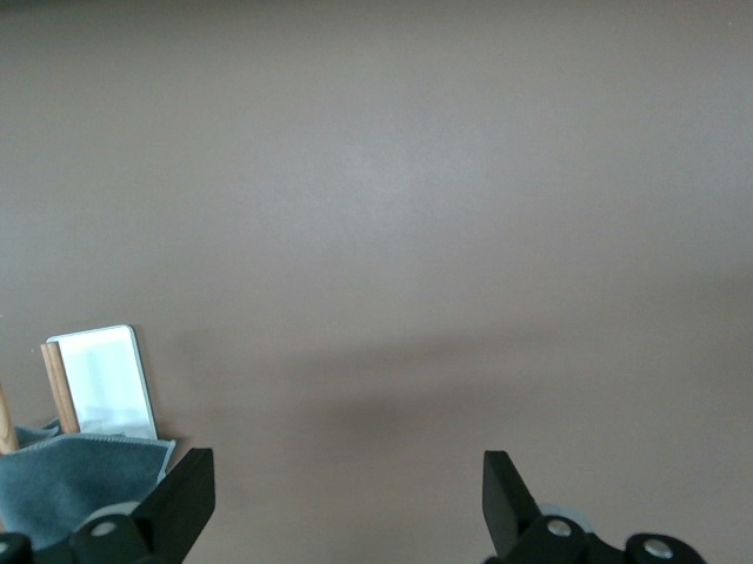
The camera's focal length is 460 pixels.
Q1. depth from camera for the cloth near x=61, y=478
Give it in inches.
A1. 17.7 inches

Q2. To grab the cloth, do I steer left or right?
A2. left

